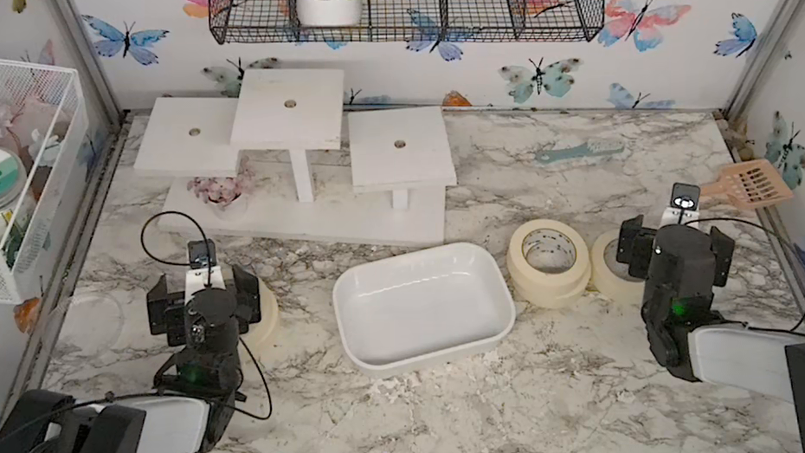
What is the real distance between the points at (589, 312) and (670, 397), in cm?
15.5
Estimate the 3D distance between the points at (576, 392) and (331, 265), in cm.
40.5
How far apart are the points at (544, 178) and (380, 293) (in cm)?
36.6
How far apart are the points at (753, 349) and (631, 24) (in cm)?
68.7
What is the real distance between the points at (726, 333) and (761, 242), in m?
0.473
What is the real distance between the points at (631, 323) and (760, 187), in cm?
37.6
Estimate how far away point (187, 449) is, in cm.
64.2
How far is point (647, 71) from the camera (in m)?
1.180
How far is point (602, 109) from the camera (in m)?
1.265
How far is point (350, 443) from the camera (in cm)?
85.7
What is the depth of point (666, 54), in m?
1.167
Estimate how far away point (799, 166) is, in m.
1.084
